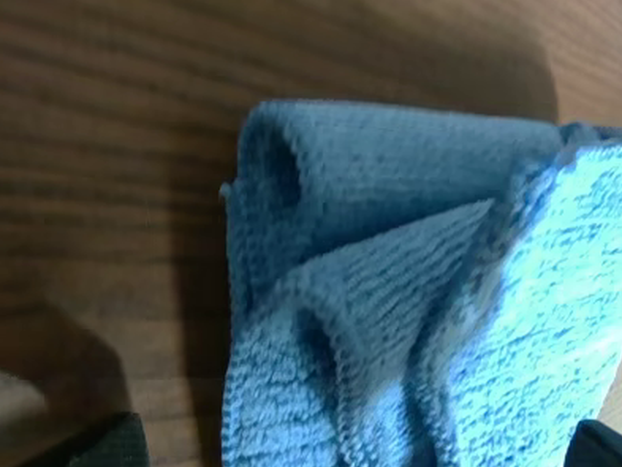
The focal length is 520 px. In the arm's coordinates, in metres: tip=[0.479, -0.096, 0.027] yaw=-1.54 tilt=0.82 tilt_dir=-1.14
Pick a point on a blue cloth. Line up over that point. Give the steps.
Blue cloth: pixel (440, 233)
Where the gripper would land: (346, 442)
Offset right in the picture: about 0.018 m
Offset up in the picture: about 0.038 m
Picture right, in the arm's axes = (cos(yaw), sin(yaw)) = (cos(-1.54), sin(-1.54)) = (0.031, -1.000)
Picture up, in the arm's axes = (-sin(yaw), cos(yaw)) = (1.000, 0.031)
Move = offset right * picture right + offset up * picture up = 0.018 * (0.031, -1.000) + 0.038 * (1.000, 0.031) = (0.039, -0.017) m
New position = tip + move = (0.479, -0.096) + (0.039, -0.017) = (0.518, -0.113) m
Length of the move = sqrt(0.039^2 + (-0.017)^2) = 0.043 m
Lined up already (within 0.02 m)? 0.043 >= 0.02, so no
